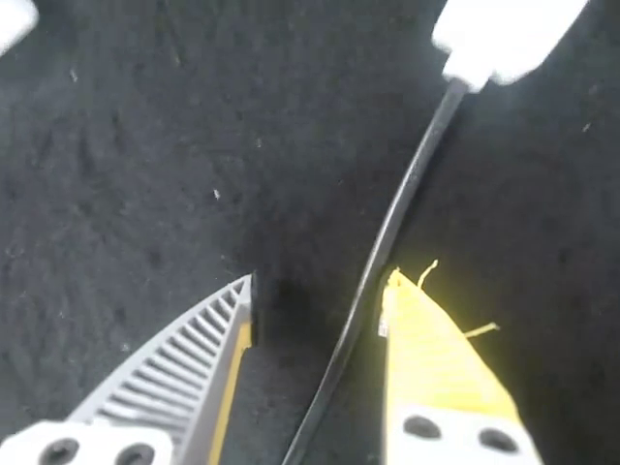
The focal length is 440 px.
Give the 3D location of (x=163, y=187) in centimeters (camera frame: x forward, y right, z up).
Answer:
(13.2, -4.1, 1.2)

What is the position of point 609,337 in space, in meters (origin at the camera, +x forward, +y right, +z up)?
(0.126, 0.089, -0.032)

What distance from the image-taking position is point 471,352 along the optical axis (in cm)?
8.9

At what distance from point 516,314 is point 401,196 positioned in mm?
47

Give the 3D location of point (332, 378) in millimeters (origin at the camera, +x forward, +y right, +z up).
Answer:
(130, 10, -45)

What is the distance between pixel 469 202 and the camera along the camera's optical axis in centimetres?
13.0

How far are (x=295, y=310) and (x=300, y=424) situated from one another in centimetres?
3.3

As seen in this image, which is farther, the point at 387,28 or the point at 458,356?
the point at 387,28

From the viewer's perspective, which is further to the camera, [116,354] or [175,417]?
[116,354]

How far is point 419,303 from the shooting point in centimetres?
10.6

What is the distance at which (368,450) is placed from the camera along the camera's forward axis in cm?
12.9

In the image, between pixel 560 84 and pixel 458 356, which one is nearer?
pixel 458 356

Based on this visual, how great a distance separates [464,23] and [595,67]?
0.044m

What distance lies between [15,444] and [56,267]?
7.5 cm

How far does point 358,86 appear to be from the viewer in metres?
0.134

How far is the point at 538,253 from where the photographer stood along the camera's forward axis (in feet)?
0.420

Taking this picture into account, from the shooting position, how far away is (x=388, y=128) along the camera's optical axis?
0.132 meters

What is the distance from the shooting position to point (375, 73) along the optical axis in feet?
0.438

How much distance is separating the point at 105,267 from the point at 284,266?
0.176 feet

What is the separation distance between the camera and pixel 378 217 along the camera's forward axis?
131mm

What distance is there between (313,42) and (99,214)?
8.3 cm
